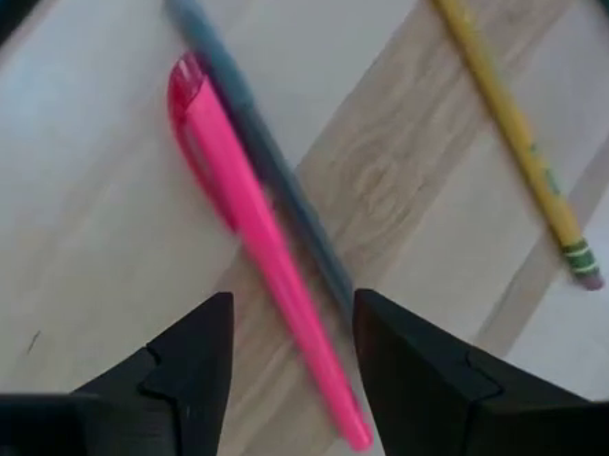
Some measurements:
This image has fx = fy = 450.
Which is horizontally closer to the left edge of the image, the pink pen at (x=261, y=245) or the yellow pencil at (x=507, y=122)? The pink pen
Suppose a toss meant for the pink pen at (x=261, y=245) hit the yellow pencil at (x=507, y=122) instead. Did it go wide to the right or left of the target, as seen by the camera? Right
